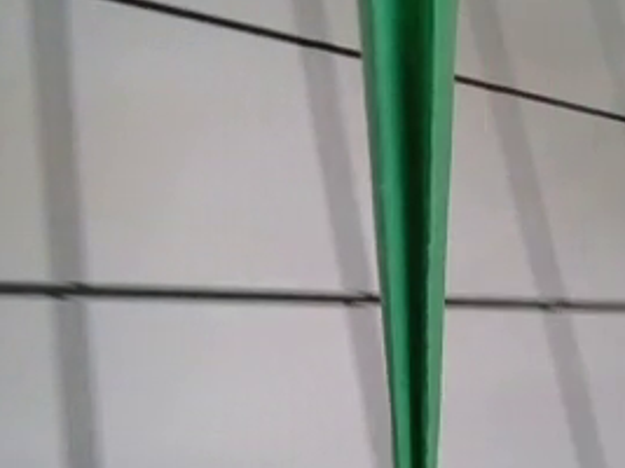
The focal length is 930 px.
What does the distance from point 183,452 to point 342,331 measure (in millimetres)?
71

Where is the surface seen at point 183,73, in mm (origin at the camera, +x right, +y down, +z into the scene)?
(-41, -52, 309)

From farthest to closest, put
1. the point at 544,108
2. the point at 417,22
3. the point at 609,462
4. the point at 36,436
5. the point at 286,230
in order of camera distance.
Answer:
the point at 544,108
the point at 609,462
the point at 286,230
the point at 36,436
the point at 417,22

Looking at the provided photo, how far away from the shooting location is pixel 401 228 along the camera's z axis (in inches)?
2.56

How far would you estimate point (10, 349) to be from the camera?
9.65 inches

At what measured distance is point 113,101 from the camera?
0.290m

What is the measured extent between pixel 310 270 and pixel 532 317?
10.5 cm

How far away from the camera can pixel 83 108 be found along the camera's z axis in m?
0.283

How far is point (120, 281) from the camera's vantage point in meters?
0.269

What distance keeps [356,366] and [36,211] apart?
0.111 meters

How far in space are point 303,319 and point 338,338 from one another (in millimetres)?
14

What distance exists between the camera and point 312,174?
0.324m

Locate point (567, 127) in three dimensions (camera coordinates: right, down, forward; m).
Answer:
(0.119, -0.050, 0.423)

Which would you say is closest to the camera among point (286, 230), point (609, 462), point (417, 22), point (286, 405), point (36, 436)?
point (417, 22)

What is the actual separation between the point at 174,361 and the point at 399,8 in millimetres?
216

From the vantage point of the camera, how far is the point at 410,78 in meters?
0.065

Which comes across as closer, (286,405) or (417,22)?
(417,22)

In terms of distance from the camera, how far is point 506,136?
39.5 cm

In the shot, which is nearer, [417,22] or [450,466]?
[417,22]

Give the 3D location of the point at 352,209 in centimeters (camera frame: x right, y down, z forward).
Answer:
(1.5, -0.9, 32.9)

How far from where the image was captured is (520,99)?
410 mm

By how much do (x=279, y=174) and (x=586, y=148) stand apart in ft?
0.584

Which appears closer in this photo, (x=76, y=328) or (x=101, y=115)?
(x=76, y=328)
